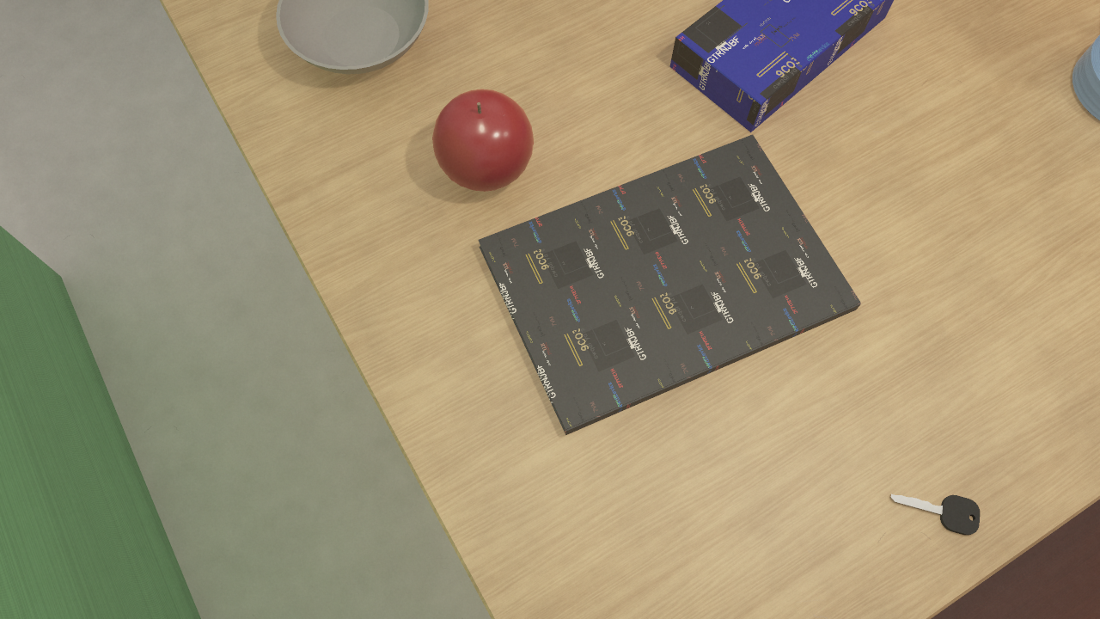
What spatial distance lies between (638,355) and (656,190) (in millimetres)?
136

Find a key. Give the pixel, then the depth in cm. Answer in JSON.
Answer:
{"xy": [948, 511], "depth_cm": 56.8}

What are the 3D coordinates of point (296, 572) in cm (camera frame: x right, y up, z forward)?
(-34.2, -35.5, 115.9)

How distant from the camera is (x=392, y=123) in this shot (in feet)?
2.285

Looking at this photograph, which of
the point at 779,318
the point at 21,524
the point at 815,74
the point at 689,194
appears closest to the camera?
the point at 779,318

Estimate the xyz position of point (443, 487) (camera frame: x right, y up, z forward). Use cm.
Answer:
(-7.2, -12.0, 57.8)

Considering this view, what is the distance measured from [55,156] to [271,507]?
723mm

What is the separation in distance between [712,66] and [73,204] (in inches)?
45.25

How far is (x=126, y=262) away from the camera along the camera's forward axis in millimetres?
1347

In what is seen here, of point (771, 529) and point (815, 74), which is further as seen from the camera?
point (815, 74)

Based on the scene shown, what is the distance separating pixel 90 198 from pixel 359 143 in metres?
0.922

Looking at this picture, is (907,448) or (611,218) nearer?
(907,448)

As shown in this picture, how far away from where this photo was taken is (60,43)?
1521 mm

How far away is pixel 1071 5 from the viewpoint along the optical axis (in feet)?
2.451

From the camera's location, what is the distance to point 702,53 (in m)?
0.678

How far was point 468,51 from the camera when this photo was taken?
726mm

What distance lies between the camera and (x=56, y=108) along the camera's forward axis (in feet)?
4.804

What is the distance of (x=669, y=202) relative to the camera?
65.3cm
